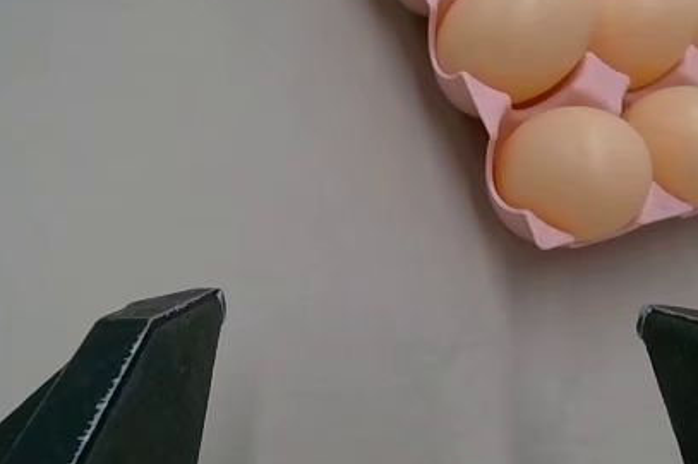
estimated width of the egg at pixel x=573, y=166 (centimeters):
4.0
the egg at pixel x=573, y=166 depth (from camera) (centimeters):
18.1
